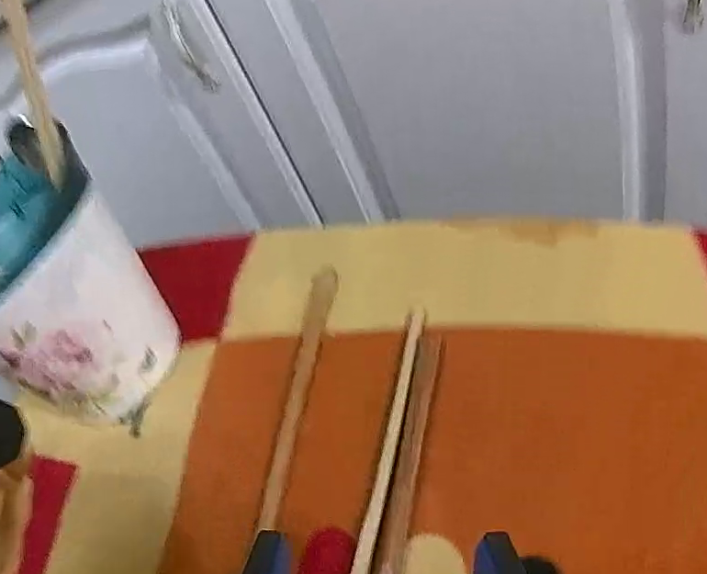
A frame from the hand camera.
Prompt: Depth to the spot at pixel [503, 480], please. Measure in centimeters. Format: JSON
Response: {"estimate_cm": 20.3}

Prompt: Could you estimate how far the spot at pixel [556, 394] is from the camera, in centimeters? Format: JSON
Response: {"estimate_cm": 22.1}

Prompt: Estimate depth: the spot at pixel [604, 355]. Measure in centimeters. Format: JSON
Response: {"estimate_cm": 22.5}

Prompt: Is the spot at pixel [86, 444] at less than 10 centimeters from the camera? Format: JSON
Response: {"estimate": false}

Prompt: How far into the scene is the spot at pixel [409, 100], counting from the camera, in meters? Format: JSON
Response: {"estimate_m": 0.516}

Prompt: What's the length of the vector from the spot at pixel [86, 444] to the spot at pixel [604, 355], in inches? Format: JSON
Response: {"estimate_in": 11.2}

